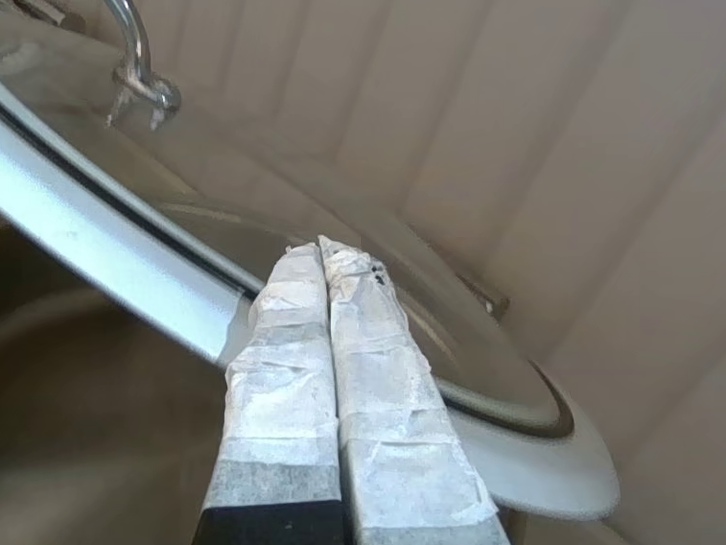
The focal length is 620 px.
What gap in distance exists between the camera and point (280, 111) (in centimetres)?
55.6

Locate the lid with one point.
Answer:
(41, 165)

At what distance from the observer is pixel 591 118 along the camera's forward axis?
1.312 feet

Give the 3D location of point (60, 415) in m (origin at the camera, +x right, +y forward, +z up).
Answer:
(-0.182, 0.348, -0.087)

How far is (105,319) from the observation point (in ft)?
1.303

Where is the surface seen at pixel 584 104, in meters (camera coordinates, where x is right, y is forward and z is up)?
(0.132, 0.400, 0.101)

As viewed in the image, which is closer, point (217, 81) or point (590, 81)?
point (590, 81)

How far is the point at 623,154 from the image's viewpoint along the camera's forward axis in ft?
1.291

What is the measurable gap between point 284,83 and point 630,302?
329 millimetres

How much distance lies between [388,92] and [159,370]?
27.0 centimetres

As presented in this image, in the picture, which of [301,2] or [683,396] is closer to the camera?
[683,396]

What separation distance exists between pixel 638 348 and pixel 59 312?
373 millimetres

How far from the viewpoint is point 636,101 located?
381 millimetres

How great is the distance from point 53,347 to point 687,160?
1.284 ft

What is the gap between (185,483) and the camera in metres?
0.349

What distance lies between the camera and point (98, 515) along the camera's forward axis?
0.316 metres

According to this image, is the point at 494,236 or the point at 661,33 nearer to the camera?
the point at 661,33

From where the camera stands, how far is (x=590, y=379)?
1.433 feet
